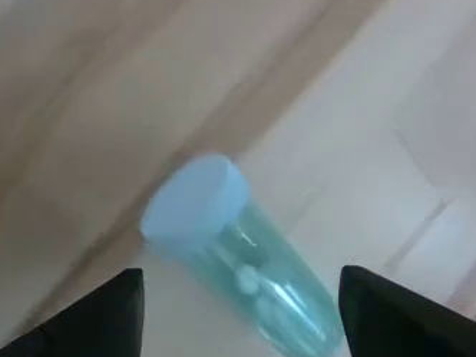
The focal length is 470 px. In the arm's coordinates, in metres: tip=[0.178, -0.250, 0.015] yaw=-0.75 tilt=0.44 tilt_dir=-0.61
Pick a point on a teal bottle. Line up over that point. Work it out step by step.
Teal bottle: pixel (241, 278)
Going straight down, the gripper lands at: (218, 269)
Offset right in the picture ≈ 0.007 m
Offset up in the picture ≈ -0.004 m
Picture right, in the arm's axes = (cos(yaw), sin(yaw)) = (cos(-0.75), sin(-0.75)) = (0.732, -0.682)
Picture up, in the arm's axes = (-sin(yaw), cos(yaw)) = (0.682, 0.732)
Move = offset right · picture right + offset up · picture up = 0.007 · (0.732, -0.682) + (-0.004) · (0.682, 0.732) = (0.002, -0.008) m
New position = tip + move = (0.178, -0.250) + (0.002, -0.008) = (0.180, -0.258) m
Length of the move = √(0.002² + (-0.008)²) = 0.008 m
Already lined up (within 0.02 m)? 0.008 < 0.02, so yes
